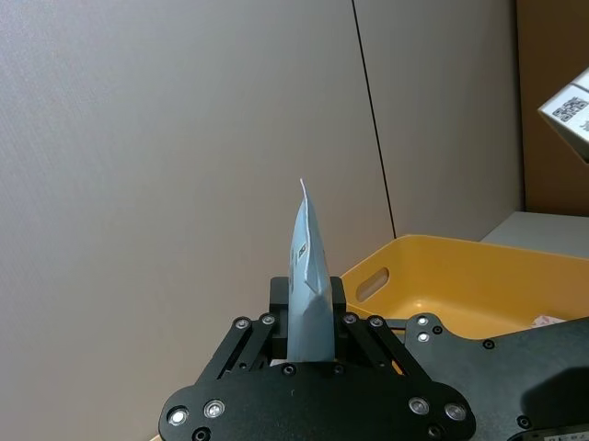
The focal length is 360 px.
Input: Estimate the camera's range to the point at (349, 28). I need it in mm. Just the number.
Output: 469
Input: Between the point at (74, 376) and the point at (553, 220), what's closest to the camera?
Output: point at (74, 376)
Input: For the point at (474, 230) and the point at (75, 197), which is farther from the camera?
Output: point at (474, 230)
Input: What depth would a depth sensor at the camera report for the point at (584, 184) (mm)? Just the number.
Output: 755
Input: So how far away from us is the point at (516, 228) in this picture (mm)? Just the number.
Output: 792
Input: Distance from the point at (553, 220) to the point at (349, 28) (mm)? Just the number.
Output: 643
